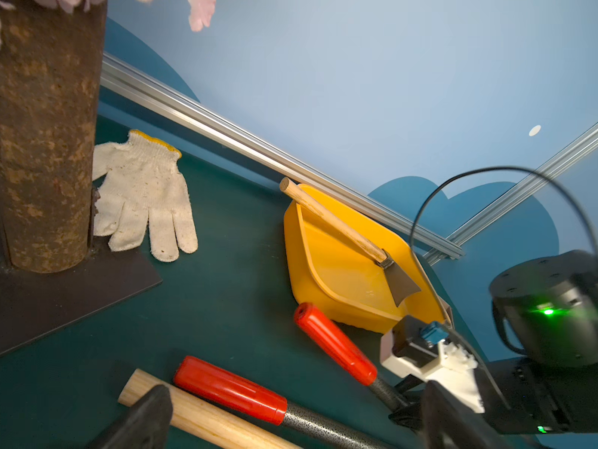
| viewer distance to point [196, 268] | 304 mm. |
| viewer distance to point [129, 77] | 332 mm. |
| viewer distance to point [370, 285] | 512 mm. |
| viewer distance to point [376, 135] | 524 mm. |
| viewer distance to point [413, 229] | 671 mm. |
